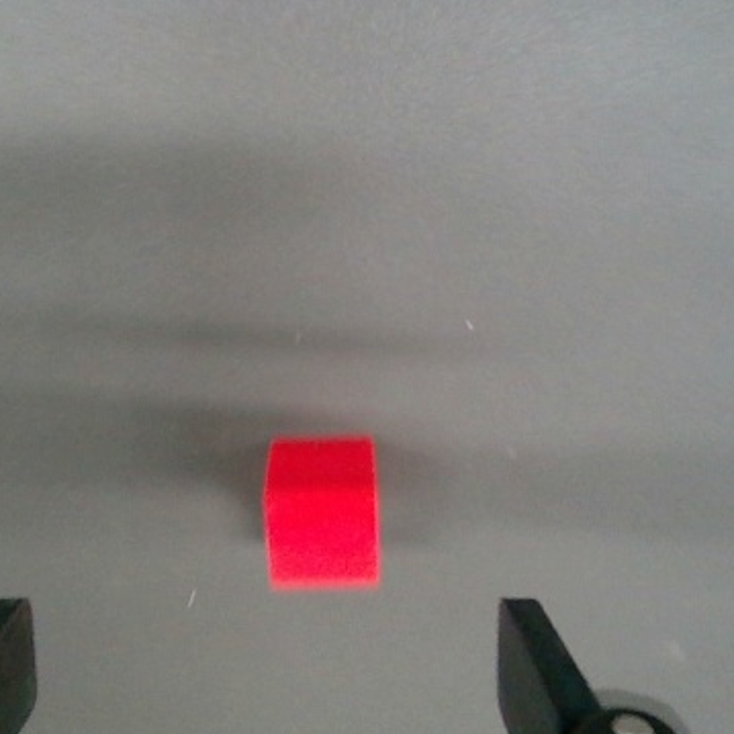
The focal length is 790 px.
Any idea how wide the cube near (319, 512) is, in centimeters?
3.5 cm.
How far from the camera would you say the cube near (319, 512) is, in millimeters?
235 mm.
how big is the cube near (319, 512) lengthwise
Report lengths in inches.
1.9 in.
